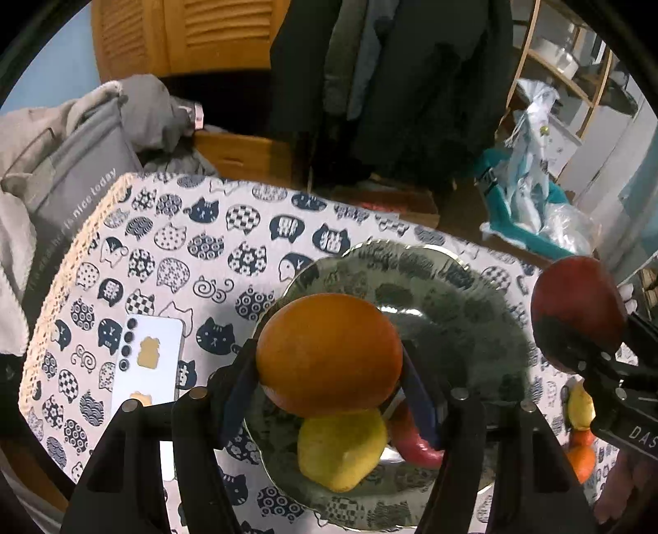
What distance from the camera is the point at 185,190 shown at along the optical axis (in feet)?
0.886

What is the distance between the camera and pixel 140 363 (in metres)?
0.180

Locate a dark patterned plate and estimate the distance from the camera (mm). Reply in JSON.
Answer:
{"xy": [460, 299], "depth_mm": 247}

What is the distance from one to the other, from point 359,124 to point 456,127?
0.214m

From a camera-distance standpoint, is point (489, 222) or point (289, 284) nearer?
point (289, 284)

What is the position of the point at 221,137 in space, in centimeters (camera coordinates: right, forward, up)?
(-30.4, 60.2, 40.2)

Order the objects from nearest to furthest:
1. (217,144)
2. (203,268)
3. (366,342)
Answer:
(366,342), (203,268), (217,144)

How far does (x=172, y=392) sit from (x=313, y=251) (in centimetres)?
19.6

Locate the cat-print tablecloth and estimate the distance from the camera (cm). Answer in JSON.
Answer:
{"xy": [185, 246], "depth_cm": 24.5}

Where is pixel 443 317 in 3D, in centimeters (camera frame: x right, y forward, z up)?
(12.0, 24.1, -4.2)

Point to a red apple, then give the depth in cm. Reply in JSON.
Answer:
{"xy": [413, 442], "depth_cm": 13.8}

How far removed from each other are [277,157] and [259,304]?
0.524m

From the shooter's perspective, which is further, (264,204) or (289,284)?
(264,204)

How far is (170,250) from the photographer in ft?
0.787

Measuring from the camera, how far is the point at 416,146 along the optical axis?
19.03 inches

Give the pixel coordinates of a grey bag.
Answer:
[69,180]

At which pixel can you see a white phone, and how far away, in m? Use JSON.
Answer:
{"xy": [144, 369], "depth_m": 0.178}

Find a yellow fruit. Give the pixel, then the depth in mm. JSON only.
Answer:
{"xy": [341, 449], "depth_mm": 134}

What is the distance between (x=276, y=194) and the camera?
279mm

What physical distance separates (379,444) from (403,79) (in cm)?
45.2

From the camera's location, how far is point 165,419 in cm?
6.2

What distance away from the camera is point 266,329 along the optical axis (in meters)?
0.096

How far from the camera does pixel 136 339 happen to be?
191 mm
